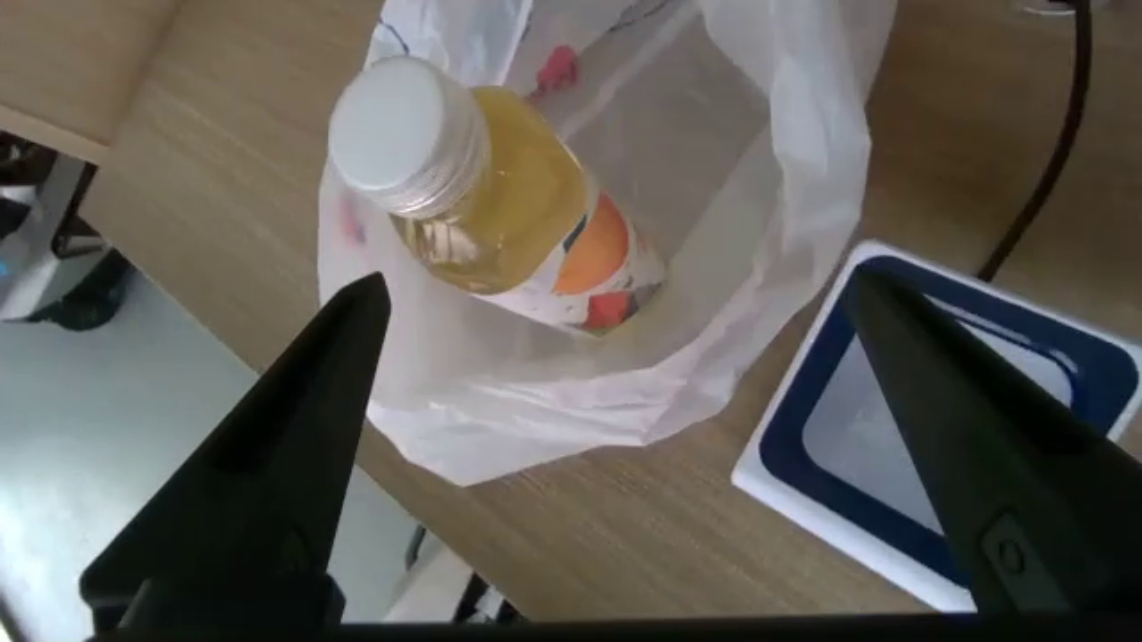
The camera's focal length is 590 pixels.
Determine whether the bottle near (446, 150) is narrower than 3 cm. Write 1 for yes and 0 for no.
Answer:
0
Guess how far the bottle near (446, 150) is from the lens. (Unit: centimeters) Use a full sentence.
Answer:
In camera coordinates, the bottle near (446, 150) has a depth of 14.7 cm.
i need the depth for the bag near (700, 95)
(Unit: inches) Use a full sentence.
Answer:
The bag near (700, 95) has a depth from the camera of 11.4 in.
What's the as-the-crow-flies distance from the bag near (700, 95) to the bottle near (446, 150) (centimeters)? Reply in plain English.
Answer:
Straight-line distance, the bag near (700, 95) to the bottle near (446, 150): 18.4 cm.
